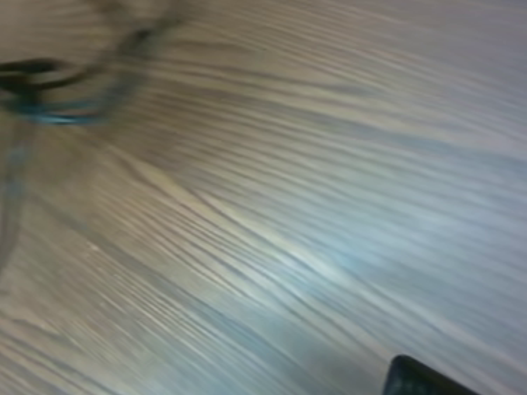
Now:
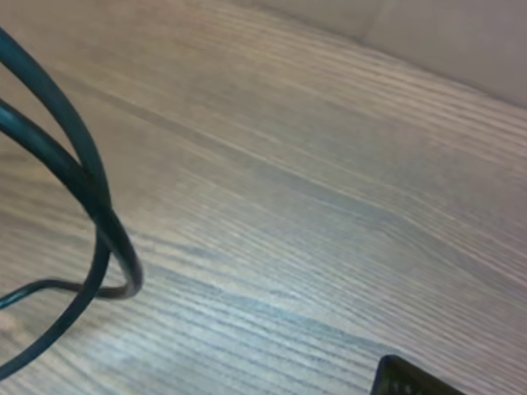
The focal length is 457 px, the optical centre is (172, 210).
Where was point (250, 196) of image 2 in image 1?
[414, 18]
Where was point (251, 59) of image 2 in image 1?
out of view
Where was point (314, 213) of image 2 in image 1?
[504, 26]
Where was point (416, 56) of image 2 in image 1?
out of view
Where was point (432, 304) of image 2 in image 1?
out of view
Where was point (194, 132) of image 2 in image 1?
out of view
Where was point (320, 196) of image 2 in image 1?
[514, 3]
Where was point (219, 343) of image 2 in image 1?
[374, 185]
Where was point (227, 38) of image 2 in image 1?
out of view
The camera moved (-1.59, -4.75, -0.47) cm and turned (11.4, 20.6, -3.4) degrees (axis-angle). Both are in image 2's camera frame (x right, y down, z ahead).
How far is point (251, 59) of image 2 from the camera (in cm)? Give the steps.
In image 1: out of view, so can't triangulate
Estimated depth ≈ 43.8 cm
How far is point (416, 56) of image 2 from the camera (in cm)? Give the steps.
In image 1: out of view, so can't triangulate
Estimated depth ≈ 42.5 cm
